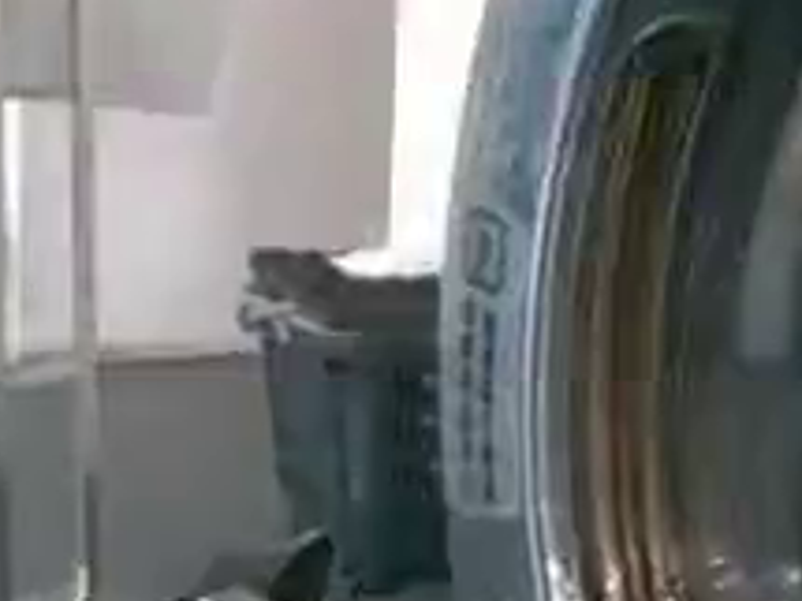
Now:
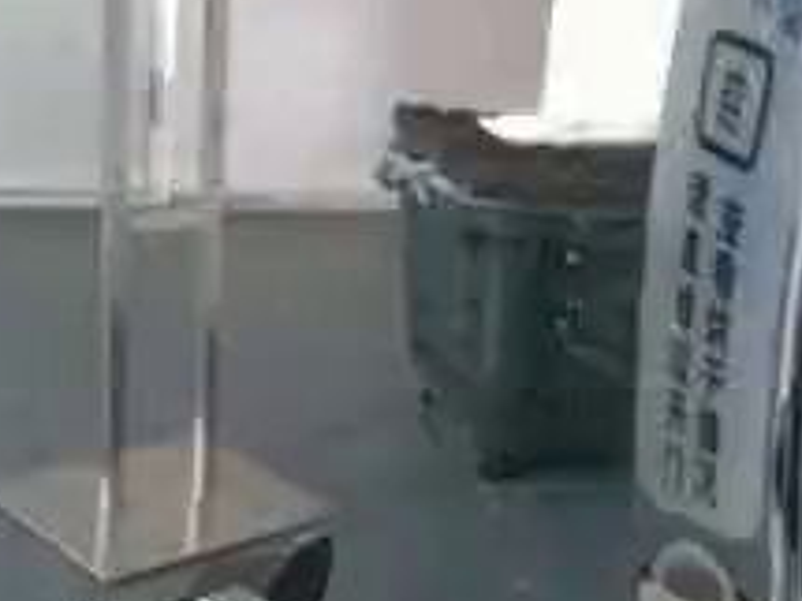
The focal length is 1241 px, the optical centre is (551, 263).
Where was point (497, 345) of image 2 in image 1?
[363, 467]
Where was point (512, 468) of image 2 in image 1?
[385, 581]
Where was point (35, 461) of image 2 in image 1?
out of view
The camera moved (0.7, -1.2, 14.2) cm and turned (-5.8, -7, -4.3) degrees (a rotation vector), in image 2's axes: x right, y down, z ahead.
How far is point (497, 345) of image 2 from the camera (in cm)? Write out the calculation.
In image 1: (363, 467)
Lens distortion: small
Corrected for the turn = (363, 467) rotated by (5.8, 7, 4.3) degrees = (507, 329)
Shift in y = 329 − 345 = -16 px
Pixels from centre = 329 − 263 = 66 px
Depth = (focal length × move down − pixels from centre × move ahead) ÷ shift = (1241 × (-1.2) − 66 × 14.2) ÷ (-16) = (-1489.2 − 937.2) ÷ (-16) = -2426.4 ÷ (-16) = 151.7 cm
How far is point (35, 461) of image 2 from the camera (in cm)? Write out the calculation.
In image 1: out of view, so can't triangulate
Depth by eye ≈ 152.8 cm
